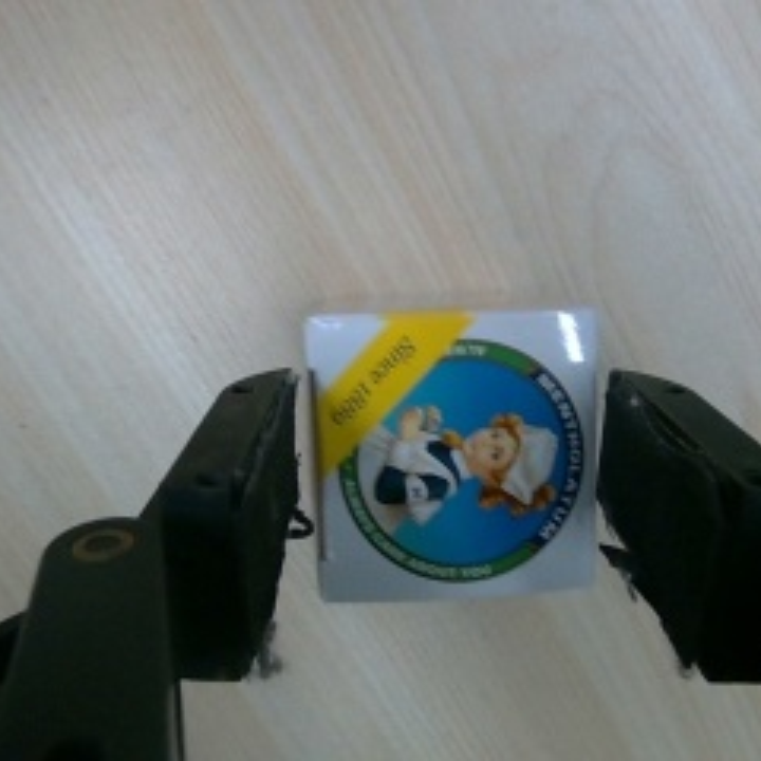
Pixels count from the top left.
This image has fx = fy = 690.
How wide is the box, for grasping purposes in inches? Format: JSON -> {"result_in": 1.6}
